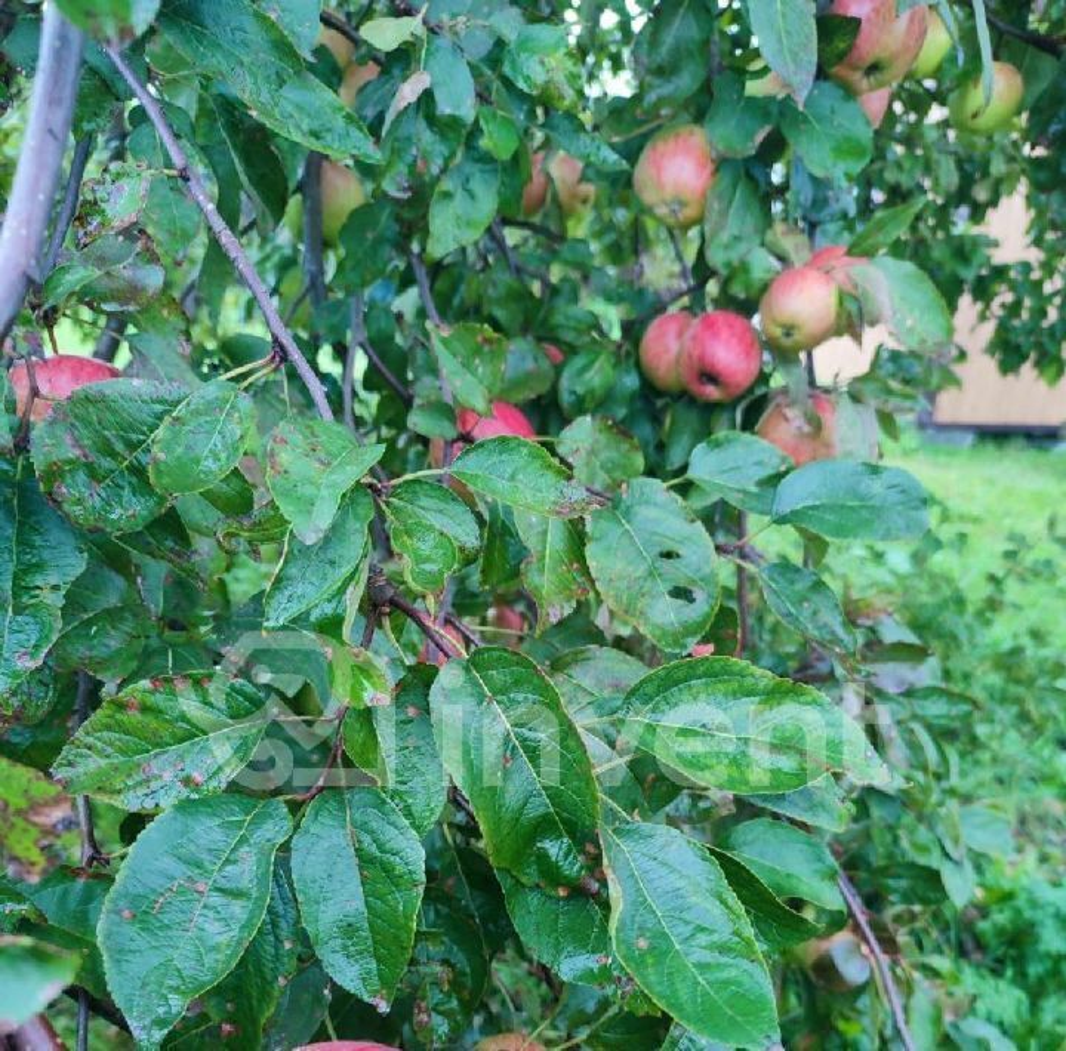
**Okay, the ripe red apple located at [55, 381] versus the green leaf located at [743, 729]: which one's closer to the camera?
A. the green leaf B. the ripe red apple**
A

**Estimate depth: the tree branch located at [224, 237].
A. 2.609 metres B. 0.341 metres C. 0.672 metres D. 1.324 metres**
C

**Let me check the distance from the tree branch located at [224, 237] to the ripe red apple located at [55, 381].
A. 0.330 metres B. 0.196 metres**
B

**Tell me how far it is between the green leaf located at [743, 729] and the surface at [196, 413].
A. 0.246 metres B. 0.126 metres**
A

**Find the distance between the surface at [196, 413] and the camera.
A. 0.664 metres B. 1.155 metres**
A

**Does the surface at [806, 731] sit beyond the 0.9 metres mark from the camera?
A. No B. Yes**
A

